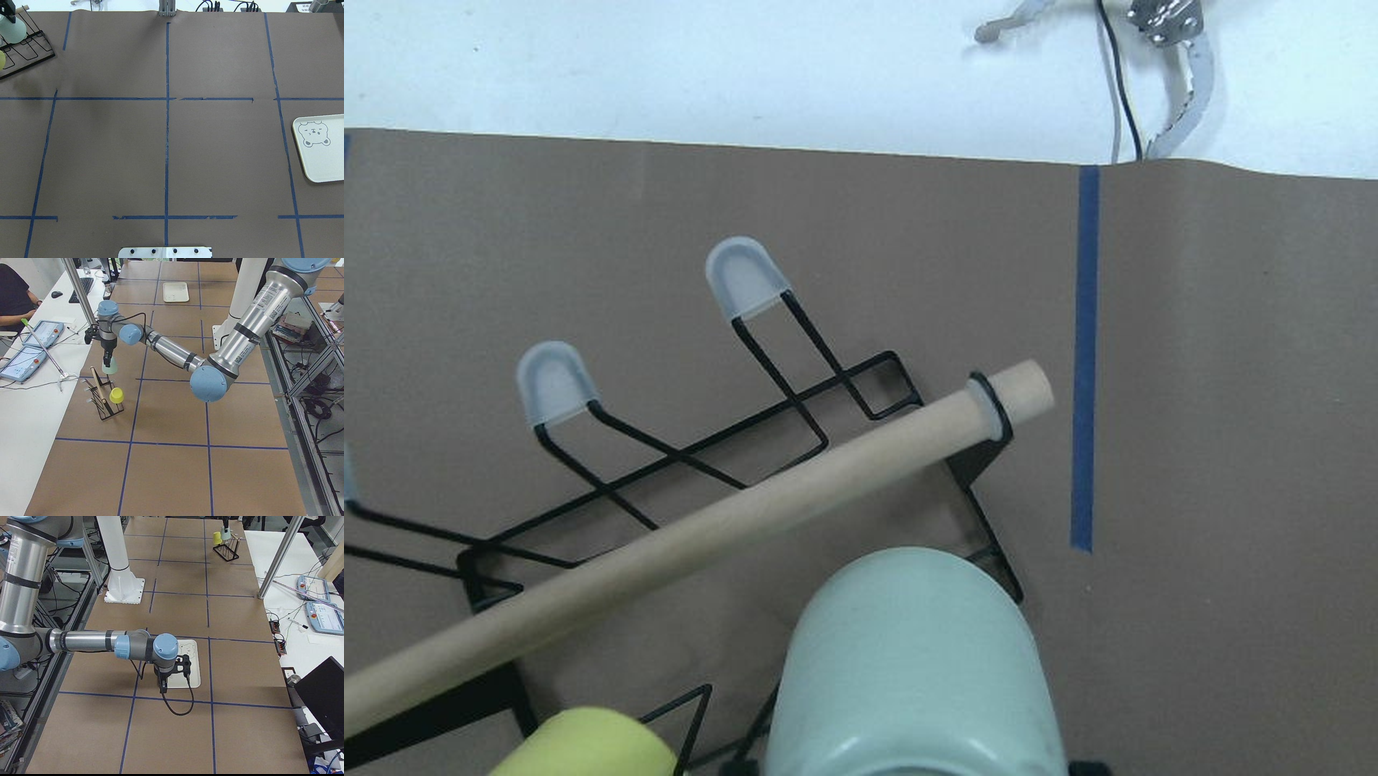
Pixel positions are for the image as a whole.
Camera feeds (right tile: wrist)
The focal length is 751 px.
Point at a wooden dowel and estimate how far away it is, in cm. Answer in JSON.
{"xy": [702, 515], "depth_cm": 18.4}
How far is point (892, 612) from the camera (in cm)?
15.0
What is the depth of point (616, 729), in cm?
25.1
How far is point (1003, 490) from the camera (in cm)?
35.8
